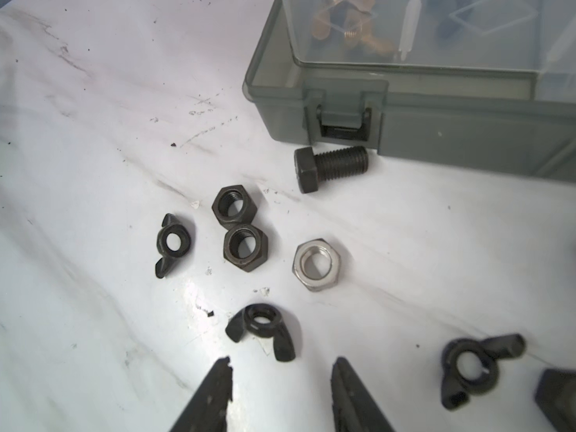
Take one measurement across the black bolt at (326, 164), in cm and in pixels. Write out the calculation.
Physical span ≈ 4.2 cm
Opposite edges: (296, 172), (368, 155)
Apparent span = √((368 − 296)² + (172 − 155)²) = 74 px
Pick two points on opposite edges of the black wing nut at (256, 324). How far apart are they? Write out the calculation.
Physical span ≈ 3.3 cm
Opposite edges: (234, 315), (292, 340)
Apparent span = √((292 − 234)² + (340 − 315)²) = 63 px
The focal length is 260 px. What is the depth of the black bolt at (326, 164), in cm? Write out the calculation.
Distance = focal length × physical span / apparent span = 260 × 4.2 / 74 = 14.8 cm
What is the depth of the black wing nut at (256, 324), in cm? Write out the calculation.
Distance = focal length × physical span / apparent span = 260 × 3.3 / 63 = 13.6 cm
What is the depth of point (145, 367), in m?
0.15
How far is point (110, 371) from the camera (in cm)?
16.0
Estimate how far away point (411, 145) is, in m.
0.14
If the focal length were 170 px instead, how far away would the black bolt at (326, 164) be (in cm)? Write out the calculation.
Distance = focal length × physical span / apparent span = 170 × 4.2 / 74 = 9.6 cm
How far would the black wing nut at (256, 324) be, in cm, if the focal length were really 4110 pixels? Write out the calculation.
Distance = focal length × physical span / apparent span = 4110 × 3.3 / 63 = 215.3 cm
